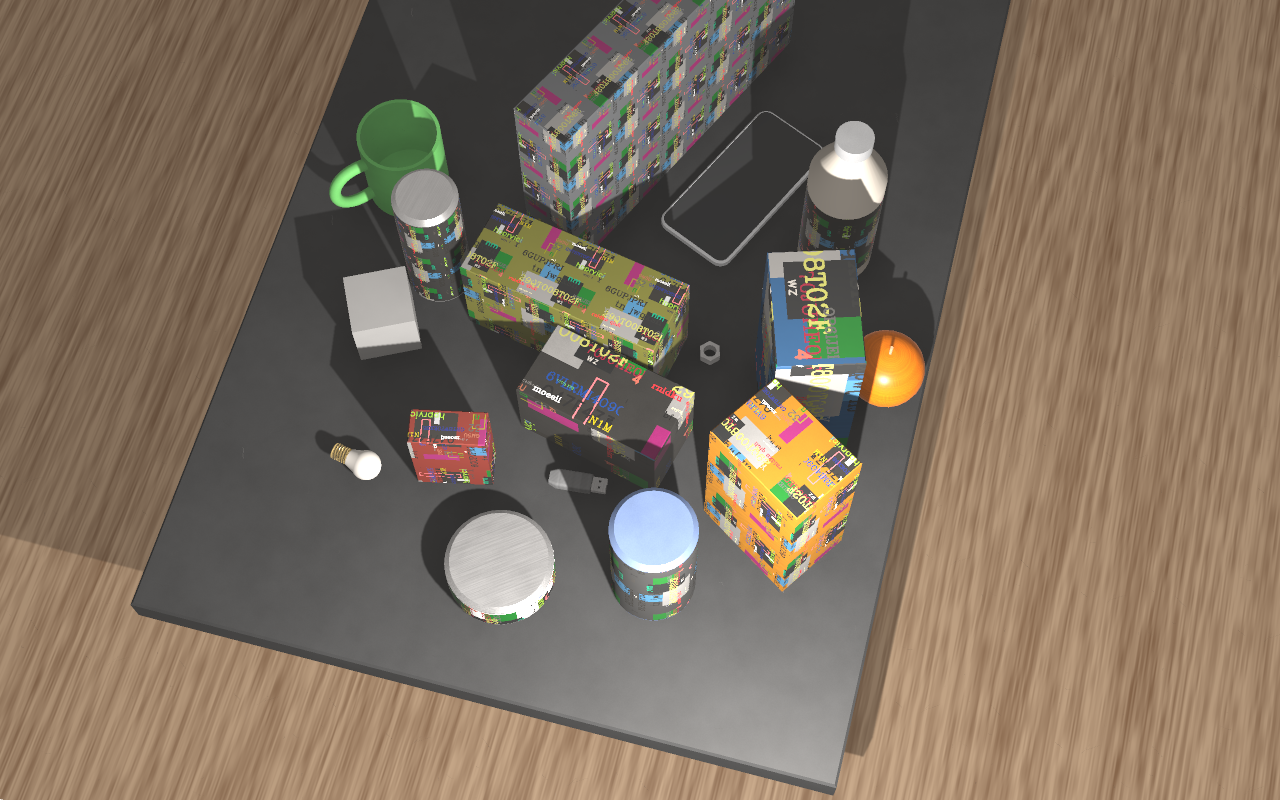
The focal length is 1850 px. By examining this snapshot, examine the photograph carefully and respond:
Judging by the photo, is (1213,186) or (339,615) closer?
(339,615)

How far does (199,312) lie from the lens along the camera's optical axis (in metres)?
2.423

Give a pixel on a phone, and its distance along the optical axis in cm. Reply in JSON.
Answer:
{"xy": [741, 188], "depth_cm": 159.1}

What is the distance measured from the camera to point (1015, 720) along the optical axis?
2.193 meters

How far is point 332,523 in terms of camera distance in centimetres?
147.5

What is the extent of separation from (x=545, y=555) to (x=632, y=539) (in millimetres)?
112

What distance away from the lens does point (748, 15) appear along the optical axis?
1.536 m

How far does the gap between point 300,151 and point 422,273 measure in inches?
42.48

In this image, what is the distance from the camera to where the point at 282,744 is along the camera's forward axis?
218.6 centimetres

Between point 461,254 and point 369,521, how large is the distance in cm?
22.9

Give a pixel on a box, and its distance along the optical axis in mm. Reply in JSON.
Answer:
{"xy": [572, 291], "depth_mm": 1453}

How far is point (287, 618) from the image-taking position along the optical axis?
1443 mm

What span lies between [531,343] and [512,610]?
23.9cm

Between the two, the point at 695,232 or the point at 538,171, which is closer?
the point at 538,171

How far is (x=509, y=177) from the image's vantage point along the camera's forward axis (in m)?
1.606

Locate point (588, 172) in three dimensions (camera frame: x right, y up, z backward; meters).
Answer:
(-0.041, 0.180, -1.459)

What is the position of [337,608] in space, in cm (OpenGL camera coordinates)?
(-23.7, -16.3, -144.6)

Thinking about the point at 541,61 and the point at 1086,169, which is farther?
the point at 1086,169

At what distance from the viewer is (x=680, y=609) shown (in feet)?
4.707
